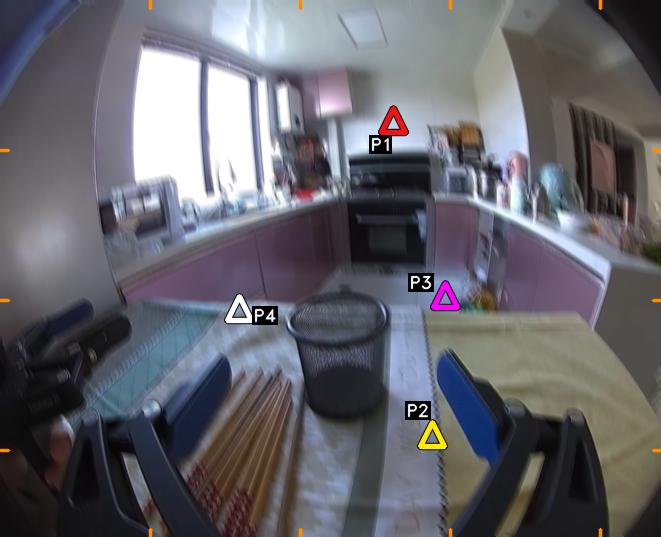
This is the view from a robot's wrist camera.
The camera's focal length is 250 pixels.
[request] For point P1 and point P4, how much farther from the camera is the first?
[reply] around 188.8 cm
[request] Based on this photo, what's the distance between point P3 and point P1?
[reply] around 194.7 cm
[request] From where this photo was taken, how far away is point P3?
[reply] around 197.4 cm
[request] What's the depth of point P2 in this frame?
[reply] around 18.8 cm
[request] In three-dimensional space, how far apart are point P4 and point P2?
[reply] around 35.6 cm
